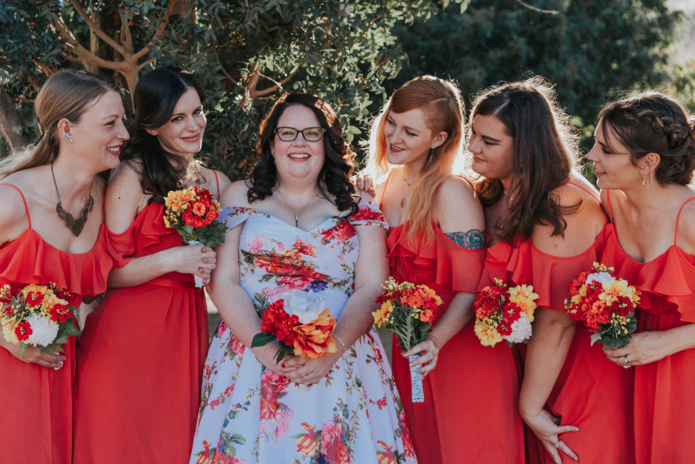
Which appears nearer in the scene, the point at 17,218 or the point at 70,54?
the point at 17,218

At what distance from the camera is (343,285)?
3.78 meters

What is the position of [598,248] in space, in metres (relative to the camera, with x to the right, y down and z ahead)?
(1.34, 0.09, 3.54)

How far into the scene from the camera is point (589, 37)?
1038 cm

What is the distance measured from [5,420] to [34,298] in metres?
0.64

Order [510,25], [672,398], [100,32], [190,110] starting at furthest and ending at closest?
[510,25]
[100,32]
[190,110]
[672,398]

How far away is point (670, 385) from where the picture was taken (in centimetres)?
335

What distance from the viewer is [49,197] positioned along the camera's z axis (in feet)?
11.7

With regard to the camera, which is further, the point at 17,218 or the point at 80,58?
the point at 80,58

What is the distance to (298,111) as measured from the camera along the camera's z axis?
3.82 metres

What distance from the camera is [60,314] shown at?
3303 millimetres

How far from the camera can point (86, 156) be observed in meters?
3.62

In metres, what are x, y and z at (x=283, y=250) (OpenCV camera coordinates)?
(-0.35, 0.10, 3.68)

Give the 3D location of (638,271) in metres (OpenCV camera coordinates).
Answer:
(1.48, 0.20, 3.40)

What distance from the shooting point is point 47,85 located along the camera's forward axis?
3613 millimetres

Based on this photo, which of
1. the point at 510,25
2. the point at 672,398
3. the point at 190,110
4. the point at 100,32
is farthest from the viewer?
the point at 510,25

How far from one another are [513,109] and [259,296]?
1.70 m

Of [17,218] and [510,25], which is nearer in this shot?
[17,218]

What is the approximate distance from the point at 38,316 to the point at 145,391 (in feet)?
2.43

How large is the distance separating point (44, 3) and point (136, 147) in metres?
1.08

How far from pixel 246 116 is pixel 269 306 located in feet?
7.99

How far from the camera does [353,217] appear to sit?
3.83m

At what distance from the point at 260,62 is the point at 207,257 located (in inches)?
87.7
